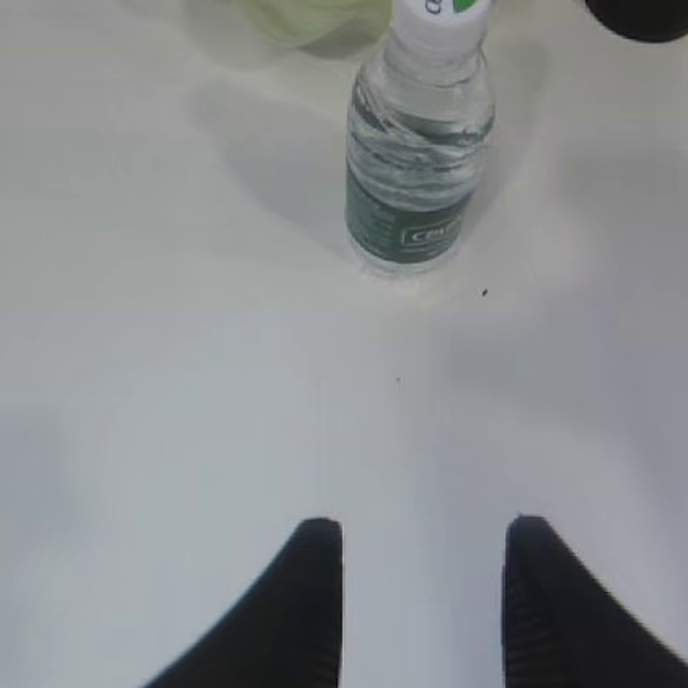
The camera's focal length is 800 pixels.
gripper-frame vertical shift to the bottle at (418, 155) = 4cm up.
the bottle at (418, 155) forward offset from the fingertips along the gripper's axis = 22cm.
